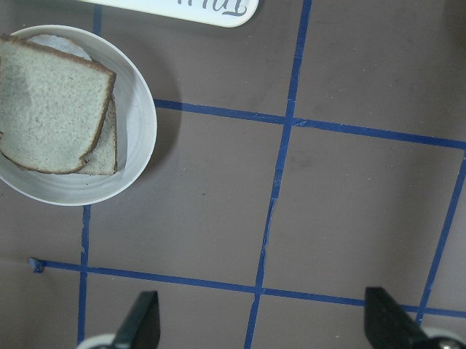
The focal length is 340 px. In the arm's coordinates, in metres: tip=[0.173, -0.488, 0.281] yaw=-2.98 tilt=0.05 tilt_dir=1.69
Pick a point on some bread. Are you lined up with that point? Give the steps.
Bread: at (55, 92)
Where the gripper would land: (244, 184)
Offset right in the picture: about -0.205 m
Offset up in the picture: about 0.117 m
Picture right, in the arm's axes = (cos(yaw), sin(yaw)) = (cos(-2.98), sin(-2.98)) = (-0.987, -0.161)
Picture up, in the arm's axes = (-sin(yaw), cos(yaw)) = (0.161, -0.987)
Move = offset right * picture right + offset up * picture up = -0.205 * (-0.987, -0.161) + 0.117 * (0.161, -0.987) = (0.221, -0.082) m
New position = tip + move = (0.173, -0.488) + (0.221, -0.082) = (0.394, -0.570) m
Distance to move = sqrt(0.221^2 + (-0.082)^2) = 0.236 m
Lined up (within 0.02 m)? 0.236 >= 0.02, so no
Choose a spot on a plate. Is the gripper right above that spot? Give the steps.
Plate: at (73, 189)
Where the gripper would land: (244, 184)
Offset right in the picture: about -0.216 m
Offset up in the picture: about 0.002 m
Picture right, in the arm's axes = (cos(yaw), sin(yaw)) = (cos(-2.98), sin(-2.98)) = (-0.987, -0.161)
Picture up, in the arm's axes = (-sin(yaw), cos(yaw)) = (0.161, -0.987)
Move = offset right * picture right + offset up * picture up = -0.216 * (-0.987, -0.161) + 0.002 * (0.161, -0.987) = (0.214, 0.033) m
New position = tip + move = (0.173, -0.488) + (0.214, 0.033) = (0.387, -0.455) m
Distance to move = sqrt(0.214^2 + 0.033^2) = 0.217 m
Lined up (within 0.02 m)? 0.217 >= 0.02, so no
